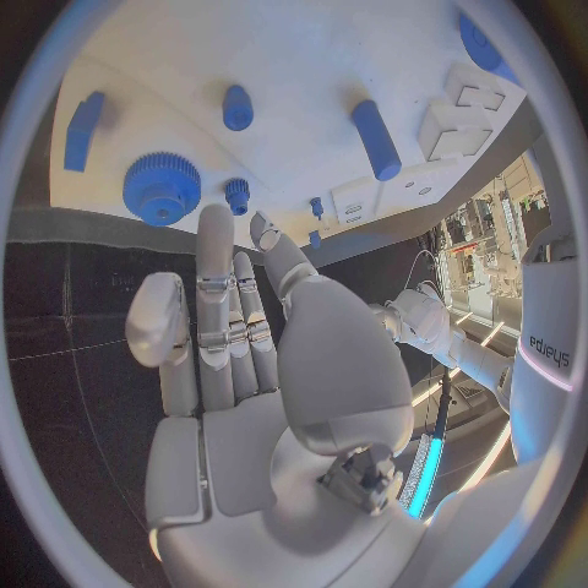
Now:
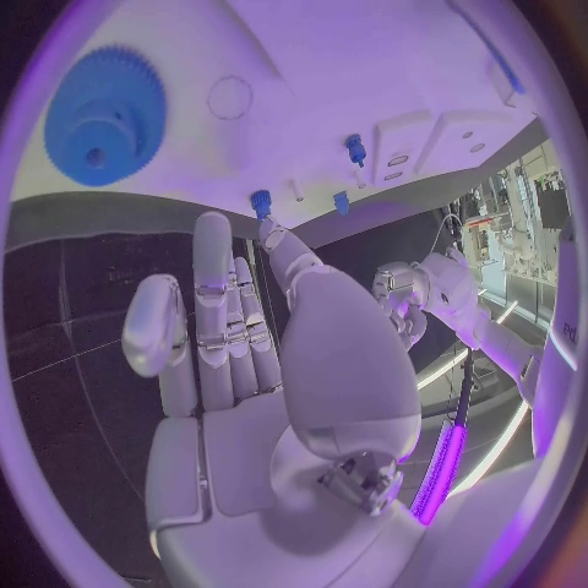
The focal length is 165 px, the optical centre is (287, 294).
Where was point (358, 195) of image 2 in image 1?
[327, 233]
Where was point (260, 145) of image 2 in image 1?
[250, 205]
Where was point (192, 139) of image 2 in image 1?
[209, 201]
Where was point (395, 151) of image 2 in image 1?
[348, 204]
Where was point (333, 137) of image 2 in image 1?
[301, 199]
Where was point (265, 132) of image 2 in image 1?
[254, 199]
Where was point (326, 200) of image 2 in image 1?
[303, 236]
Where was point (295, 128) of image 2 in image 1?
[273, 196]
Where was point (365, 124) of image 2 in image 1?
[322, 190]
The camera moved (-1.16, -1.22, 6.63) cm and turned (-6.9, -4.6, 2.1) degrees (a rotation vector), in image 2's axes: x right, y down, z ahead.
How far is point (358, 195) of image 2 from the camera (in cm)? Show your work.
In image 1: (327, 233)
Lens distortion: too large to triangulate
Estimated depth ≈ 24.8 cm
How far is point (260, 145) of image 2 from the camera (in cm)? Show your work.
In image 1: (250, 205)
Lens distortion: too large to triangulate
Estimated depth ≈ 10.3 cm
